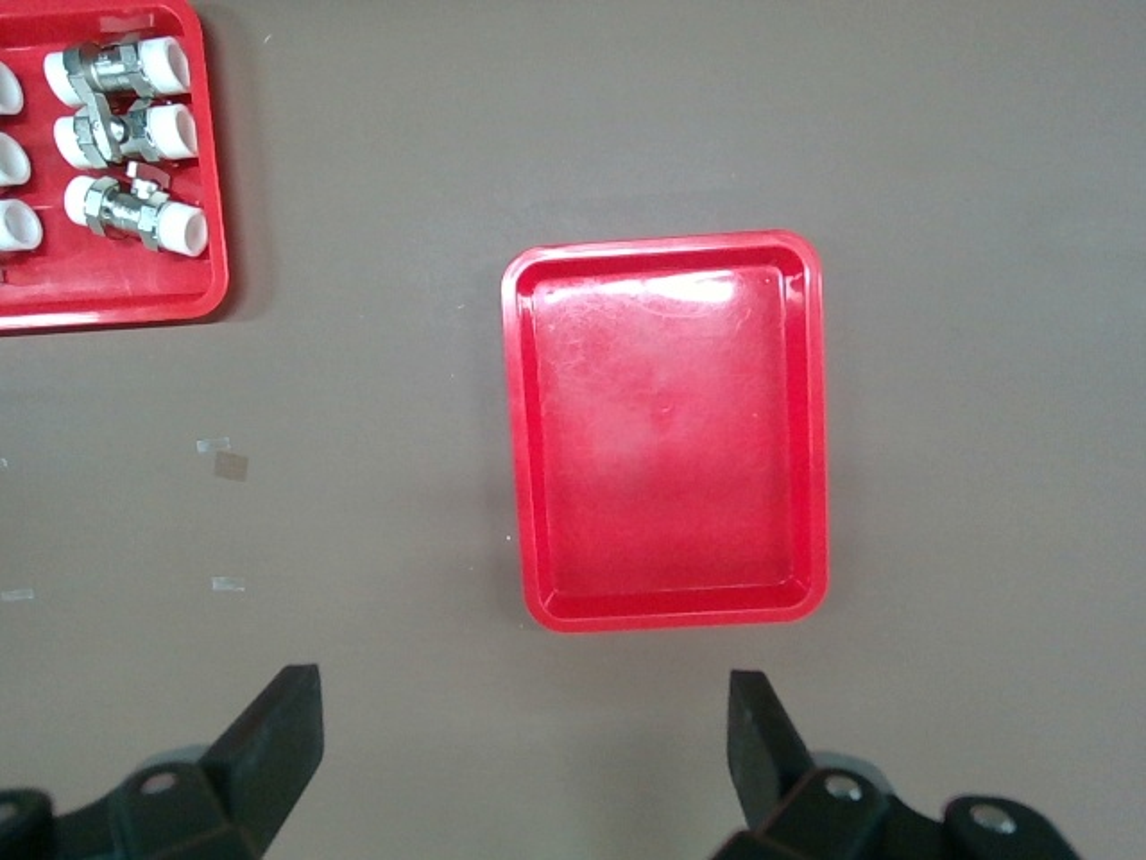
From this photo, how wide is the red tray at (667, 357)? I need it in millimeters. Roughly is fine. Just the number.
262

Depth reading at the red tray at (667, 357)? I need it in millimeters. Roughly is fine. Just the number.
605

